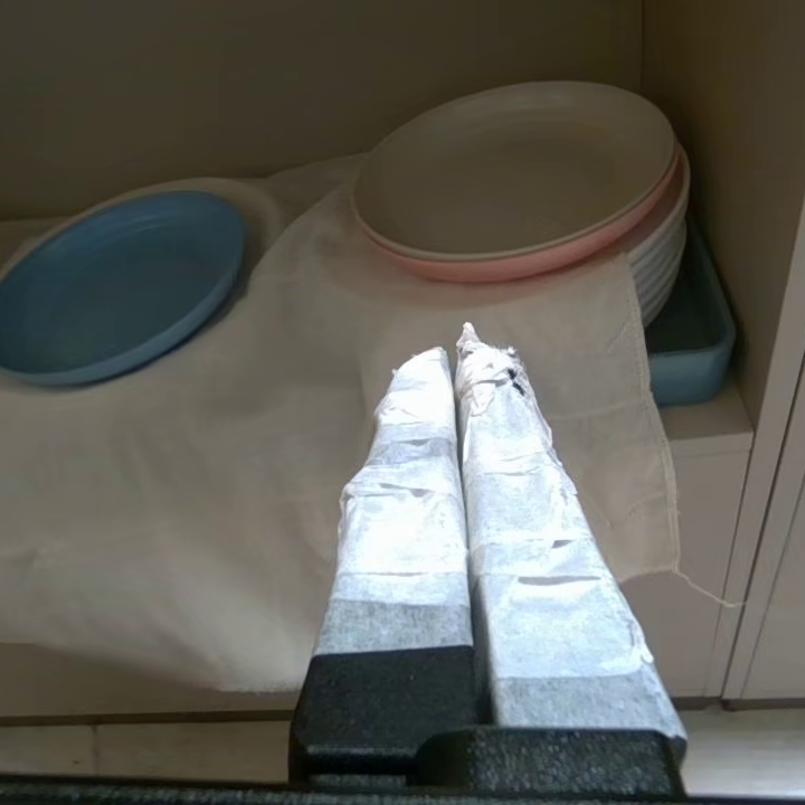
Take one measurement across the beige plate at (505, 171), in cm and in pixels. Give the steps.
Physical span: about 19.4 cm
Edges: (353, 202), (673, 138)
Span in pixels = sqrt((673 - 353)^2 + (202 - 138)^2) = 326 px
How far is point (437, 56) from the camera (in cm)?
59.4
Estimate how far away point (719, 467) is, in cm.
41.7
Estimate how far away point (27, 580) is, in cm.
51.5
